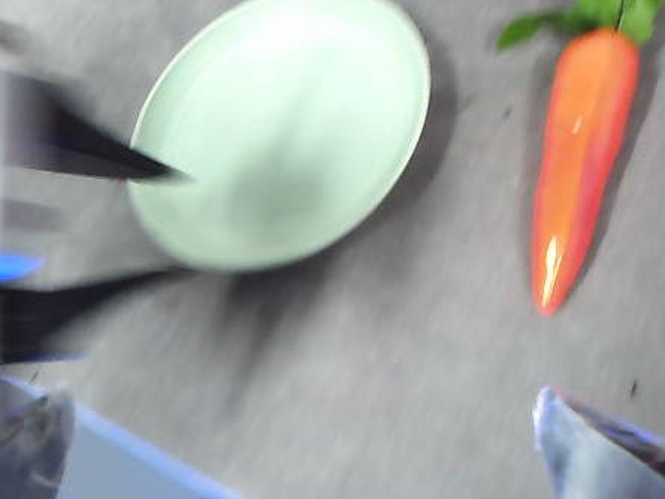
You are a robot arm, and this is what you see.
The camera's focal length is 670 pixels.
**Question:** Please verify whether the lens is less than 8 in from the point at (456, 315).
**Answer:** Nope

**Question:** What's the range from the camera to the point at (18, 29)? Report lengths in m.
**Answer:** About 0.597 m from the camera.

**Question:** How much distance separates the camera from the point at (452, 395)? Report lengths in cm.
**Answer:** 33.5 cm.

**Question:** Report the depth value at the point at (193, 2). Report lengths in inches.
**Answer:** Maybe 21.0 in.

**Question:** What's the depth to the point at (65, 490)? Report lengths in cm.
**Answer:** Roughly 55.0 cm.

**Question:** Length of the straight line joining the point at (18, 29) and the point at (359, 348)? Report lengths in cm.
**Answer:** Roughly 44.9 cm in a straight line.

